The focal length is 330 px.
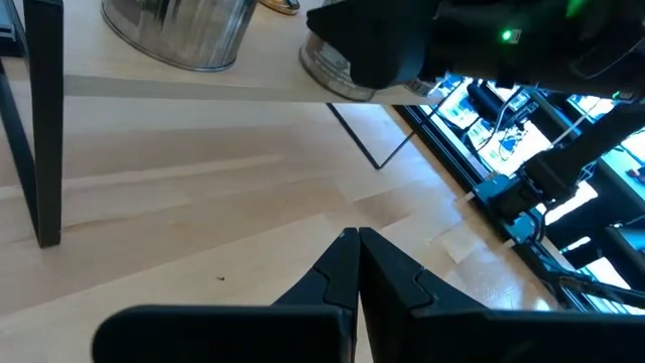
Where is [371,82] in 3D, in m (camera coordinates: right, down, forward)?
(0.024, -0.054, 0.172)

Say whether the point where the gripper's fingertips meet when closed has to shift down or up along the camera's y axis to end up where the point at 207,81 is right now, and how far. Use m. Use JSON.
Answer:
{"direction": "up", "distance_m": 0.078}

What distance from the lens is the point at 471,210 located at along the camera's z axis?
0.60 m

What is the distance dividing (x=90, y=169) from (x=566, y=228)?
1042 mm

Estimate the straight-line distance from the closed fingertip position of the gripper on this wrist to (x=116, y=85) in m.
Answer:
0.13

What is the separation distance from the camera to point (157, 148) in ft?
1.04

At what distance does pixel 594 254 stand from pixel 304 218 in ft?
2.80

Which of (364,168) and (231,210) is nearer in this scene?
(231,210)

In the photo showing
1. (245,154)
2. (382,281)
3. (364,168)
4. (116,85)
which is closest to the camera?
(382,281)

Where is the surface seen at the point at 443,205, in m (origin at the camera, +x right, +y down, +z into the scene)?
(0.201, 0.035, 0.553)

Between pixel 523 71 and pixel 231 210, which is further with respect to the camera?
pixel 231 210

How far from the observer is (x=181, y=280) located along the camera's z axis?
254 mm

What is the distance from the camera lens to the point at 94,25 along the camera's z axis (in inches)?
6.34

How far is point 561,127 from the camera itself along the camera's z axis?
909 mm

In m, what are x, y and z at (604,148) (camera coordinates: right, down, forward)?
(0.398, -0.051, 0.461)

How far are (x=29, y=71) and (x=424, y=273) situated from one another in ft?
0.54

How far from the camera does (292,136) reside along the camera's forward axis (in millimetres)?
450

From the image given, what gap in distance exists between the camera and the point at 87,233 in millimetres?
240

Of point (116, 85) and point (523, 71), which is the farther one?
point (523, 71)

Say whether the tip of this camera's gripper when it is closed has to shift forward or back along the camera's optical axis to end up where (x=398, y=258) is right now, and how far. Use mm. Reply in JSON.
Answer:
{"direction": "back", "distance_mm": 30}

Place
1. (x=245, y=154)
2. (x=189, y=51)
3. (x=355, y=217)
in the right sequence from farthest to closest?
(x=355, y=217) → (x=245, y=154) → (x=189, y=51)

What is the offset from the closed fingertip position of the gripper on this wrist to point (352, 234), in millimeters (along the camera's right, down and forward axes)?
(-2, -4, -11)

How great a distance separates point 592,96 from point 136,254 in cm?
32.0

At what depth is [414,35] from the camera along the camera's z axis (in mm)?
163

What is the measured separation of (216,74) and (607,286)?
0.64 metres

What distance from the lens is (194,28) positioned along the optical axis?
16.7cm

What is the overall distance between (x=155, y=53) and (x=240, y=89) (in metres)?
0.05
